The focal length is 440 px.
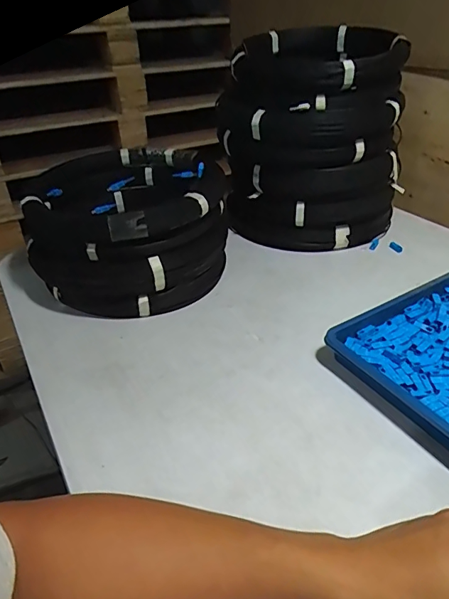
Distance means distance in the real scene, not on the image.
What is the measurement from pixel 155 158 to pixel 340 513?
0.603 meters

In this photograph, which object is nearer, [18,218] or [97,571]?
[97,571]

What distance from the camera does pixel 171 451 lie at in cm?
43.9

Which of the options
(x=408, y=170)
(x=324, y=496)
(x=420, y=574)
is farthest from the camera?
(x=408, y=170)

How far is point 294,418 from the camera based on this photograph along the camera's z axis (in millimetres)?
478

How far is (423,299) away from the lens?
23.21 inches

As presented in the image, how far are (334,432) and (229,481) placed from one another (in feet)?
0.412

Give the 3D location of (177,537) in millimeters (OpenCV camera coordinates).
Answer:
(-32, 165, 309)

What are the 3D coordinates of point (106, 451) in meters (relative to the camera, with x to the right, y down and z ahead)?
(-0.117, 0.150, 0.439)

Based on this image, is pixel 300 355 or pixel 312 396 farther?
pixel 300 355

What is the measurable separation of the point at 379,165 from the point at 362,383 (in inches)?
15.17

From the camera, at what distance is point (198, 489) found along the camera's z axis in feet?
1.337

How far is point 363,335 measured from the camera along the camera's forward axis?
55.0 centimetres

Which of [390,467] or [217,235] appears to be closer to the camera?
[390,467]

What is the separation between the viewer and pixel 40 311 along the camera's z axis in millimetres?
640

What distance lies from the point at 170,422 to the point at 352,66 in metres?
0.526

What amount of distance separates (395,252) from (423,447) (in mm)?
397

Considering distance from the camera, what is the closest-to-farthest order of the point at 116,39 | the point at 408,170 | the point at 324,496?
the point at 324,496, the point at 408,170, the point at 116,39

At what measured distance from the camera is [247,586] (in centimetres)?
28.5

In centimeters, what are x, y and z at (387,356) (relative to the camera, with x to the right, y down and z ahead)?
(19.2, 6.7, 52.4)

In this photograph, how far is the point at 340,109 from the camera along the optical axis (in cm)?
64.1

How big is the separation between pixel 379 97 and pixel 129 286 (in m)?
0.457

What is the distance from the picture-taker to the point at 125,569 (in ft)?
0.942
